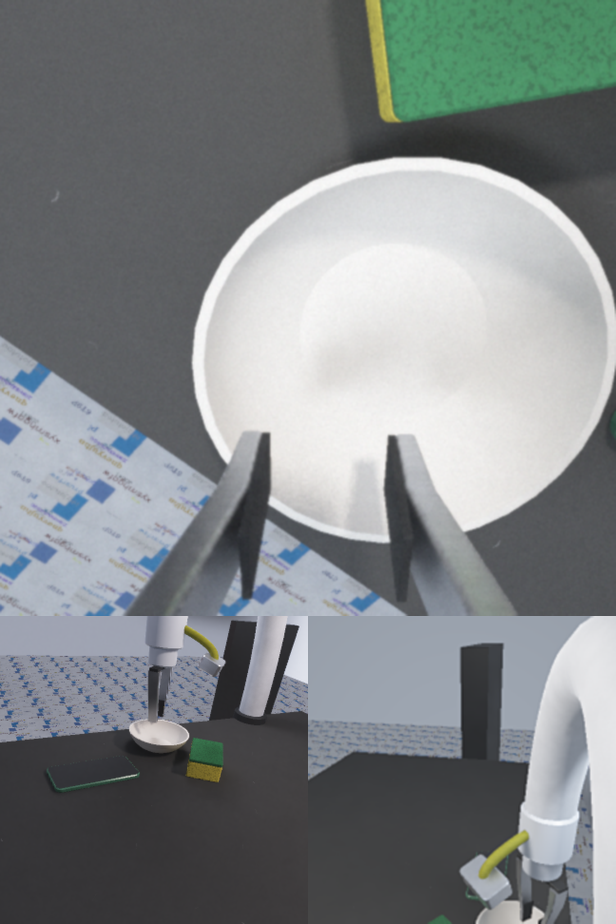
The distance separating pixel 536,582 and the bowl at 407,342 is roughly 139mm.
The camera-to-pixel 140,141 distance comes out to 166mm.
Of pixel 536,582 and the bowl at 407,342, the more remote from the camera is pixel 536,582.
